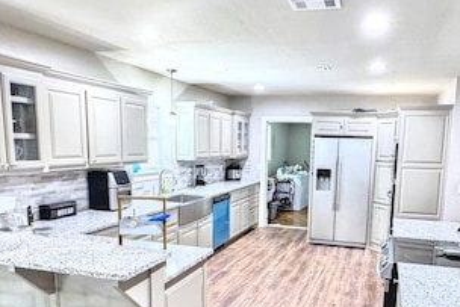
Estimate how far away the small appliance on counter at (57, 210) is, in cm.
346.7
